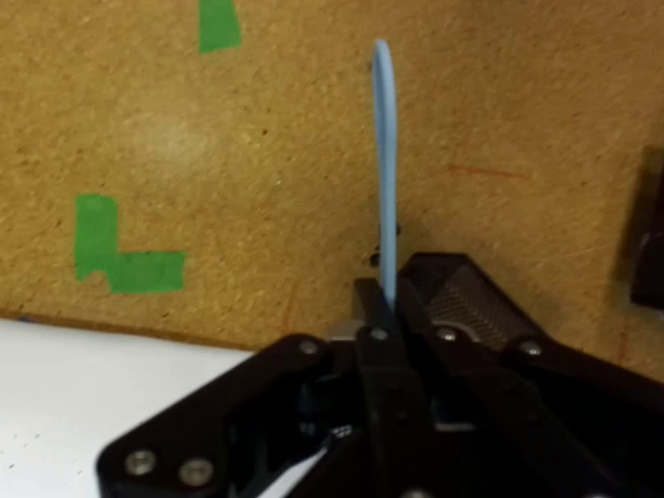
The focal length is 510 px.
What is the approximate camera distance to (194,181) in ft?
0.901

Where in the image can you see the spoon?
(385, 151)

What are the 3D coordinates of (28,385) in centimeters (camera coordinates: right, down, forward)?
(-16.1, 7.3, 25.8)

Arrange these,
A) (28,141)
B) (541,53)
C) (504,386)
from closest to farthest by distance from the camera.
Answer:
(504,386), (28,141), (541,53)

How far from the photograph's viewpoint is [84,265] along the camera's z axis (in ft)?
0.867

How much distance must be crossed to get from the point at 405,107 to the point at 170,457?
0.833 ft

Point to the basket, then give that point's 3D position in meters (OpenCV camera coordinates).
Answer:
(467,301), at (0.069, 0.027, 0.266)

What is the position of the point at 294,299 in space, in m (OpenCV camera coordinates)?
(-0.021, 0.029, 0.290)

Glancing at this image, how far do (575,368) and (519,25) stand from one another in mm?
256

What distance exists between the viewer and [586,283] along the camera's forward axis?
1.079 ft

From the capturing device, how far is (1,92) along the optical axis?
0.824 ft

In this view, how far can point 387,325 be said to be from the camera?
13.5 cm

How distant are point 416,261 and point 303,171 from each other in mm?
82

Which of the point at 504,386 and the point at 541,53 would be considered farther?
the point at 541,53

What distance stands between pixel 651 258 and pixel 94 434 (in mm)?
318

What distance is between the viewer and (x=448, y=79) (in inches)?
11.91

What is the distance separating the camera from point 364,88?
0.958ft

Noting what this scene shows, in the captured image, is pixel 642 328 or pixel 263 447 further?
pixel 642 328

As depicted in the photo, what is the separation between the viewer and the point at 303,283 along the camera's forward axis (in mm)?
290
